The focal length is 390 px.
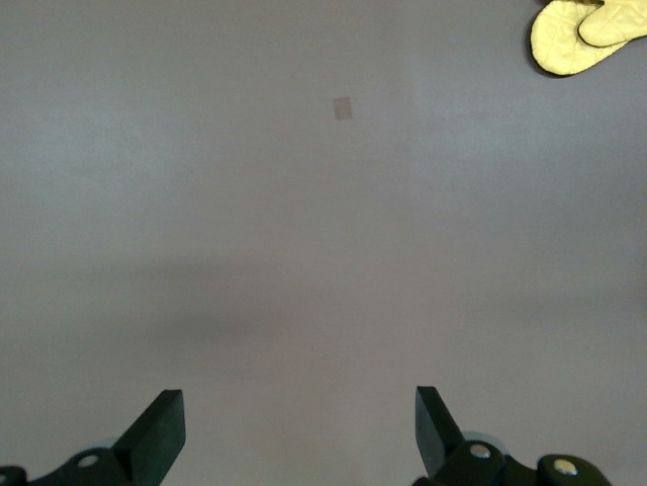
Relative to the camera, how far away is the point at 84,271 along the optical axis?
591mm

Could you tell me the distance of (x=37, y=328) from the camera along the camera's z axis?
0.607 metres

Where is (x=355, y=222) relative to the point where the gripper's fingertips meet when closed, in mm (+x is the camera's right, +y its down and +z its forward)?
(52, -99, 408)

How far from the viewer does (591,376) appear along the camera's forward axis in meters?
0.608

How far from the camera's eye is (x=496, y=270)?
0.583 metres

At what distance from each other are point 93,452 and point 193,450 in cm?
61.4

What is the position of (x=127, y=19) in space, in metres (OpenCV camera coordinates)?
(-0.273, -0.312, 0.533)

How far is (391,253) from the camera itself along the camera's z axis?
57.9cm

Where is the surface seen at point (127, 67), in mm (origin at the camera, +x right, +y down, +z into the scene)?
(-278, -251, 543)

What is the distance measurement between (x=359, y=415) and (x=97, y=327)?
43.4cm

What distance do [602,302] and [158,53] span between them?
0.742 m

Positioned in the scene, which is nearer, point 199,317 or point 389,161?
point 389,161

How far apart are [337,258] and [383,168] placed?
0.481ft

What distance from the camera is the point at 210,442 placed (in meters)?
0.636

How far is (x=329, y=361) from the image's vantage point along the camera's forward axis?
60.9 cm

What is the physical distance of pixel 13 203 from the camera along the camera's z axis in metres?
0.575

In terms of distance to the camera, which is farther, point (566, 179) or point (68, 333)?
point (68, 333)

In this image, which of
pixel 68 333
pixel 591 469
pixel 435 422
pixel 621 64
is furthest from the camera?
pixel 68 333

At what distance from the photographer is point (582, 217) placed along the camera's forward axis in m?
0.568

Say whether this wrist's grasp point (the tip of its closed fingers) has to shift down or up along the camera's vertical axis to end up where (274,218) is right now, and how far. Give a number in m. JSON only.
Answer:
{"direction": "up", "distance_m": 0.105}

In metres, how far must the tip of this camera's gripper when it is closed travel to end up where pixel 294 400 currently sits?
0.493

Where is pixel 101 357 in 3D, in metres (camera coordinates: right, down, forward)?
(-0.356, 0.174, 0.614)

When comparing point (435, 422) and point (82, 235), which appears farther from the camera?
point (82, 235)

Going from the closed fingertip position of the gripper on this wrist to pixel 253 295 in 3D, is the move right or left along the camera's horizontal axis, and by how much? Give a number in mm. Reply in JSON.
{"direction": "left", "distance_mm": 101}

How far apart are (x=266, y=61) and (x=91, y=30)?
245 millimetres

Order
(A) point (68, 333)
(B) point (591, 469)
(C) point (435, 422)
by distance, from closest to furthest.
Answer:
1. (B) point (591, 469)
2. (C) point (435, 422)
3. (A) point (68, 333)

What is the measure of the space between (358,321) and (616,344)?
0.400 m
